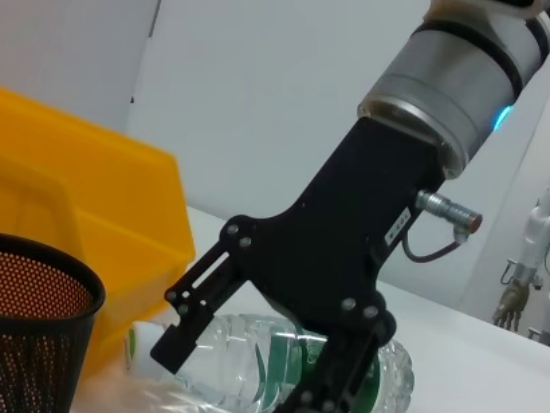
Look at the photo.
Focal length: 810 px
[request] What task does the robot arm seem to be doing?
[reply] It seems to be reaching to pick up a clear plastic bottle lying on its side.
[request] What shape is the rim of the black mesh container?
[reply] Its rim is round.
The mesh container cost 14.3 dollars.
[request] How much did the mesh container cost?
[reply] 14.3 dollars
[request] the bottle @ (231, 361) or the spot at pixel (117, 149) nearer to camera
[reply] That's the bottle @ (231, 361).
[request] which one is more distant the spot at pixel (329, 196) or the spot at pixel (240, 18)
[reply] It would be the spot at pixel (240, 18).
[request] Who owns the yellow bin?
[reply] The photo can't tell us who owns it.
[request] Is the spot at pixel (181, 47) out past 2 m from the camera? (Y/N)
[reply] N.
